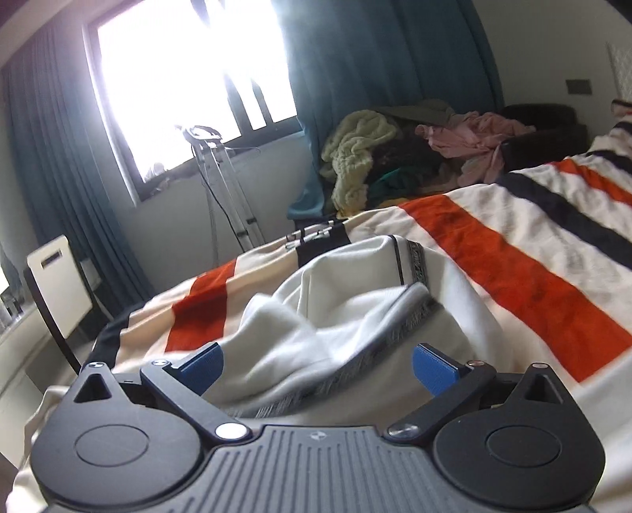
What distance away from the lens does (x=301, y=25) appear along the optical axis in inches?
46.78

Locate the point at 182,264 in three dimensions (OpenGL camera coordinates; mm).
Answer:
(-854, 70, -1708)

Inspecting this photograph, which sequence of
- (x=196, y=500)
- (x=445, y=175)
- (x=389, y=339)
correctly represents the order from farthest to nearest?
(x=445, y=175) > (x=389, y=339) > (x=196, y=500)

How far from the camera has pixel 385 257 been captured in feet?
1.066

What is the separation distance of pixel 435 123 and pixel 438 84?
0.533m

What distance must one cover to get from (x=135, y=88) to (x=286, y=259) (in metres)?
1.845

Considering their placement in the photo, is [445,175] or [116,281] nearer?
[445,175]

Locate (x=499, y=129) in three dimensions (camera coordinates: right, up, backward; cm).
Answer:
(86.6, 70.8, -110.1)

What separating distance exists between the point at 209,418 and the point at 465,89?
84.20 inches

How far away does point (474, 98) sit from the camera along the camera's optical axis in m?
1.513

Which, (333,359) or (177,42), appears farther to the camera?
(177,42)

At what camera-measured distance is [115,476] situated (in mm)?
37

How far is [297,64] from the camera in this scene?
1280 mm

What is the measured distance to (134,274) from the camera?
62.91 inches

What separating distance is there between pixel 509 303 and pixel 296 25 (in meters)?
1.713

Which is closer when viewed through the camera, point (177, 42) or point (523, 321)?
point (523, 321)

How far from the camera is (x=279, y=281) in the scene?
18.74 inches

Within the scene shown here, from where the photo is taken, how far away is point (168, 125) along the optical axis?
1.511m

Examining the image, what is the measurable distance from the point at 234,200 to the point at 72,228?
3.690 feet

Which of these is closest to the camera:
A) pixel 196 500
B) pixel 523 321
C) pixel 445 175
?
pixel 196 500

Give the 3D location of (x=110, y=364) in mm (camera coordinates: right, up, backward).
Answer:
(-353, -150, -393)

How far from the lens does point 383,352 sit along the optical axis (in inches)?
7.79

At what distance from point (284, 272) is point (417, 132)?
1133mm
